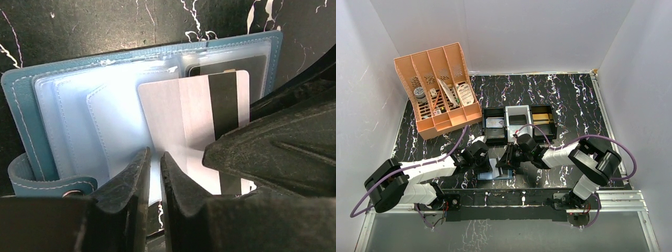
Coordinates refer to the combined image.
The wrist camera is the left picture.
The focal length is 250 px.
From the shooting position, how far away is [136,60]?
0.122 meters

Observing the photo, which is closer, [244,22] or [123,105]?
[123,105]

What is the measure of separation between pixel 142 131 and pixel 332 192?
99mm

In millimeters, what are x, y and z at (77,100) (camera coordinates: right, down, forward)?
(-42, -12, 113)

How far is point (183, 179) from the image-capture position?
0.098 meters

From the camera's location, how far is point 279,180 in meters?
0.126

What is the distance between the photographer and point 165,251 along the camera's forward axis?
219mm

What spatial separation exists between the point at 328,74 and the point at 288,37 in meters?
0.057

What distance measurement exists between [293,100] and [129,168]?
91 millimetres

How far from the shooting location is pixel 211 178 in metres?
0.156

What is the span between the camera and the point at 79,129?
118mm

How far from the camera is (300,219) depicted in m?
0.033

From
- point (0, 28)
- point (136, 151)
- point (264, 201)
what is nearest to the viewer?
point (264, 201)

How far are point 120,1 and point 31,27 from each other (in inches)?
1.55

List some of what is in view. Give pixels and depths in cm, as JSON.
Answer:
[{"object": "soft card holder", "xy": [20, 107], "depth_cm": 10.3}, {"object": "pale card", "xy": [181, 116], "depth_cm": 13.5}]

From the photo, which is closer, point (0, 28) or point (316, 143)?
point (0, 28)

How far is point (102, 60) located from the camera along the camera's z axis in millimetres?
115

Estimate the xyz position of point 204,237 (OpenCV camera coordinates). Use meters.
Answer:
(0.005, 0.016, 0.036)
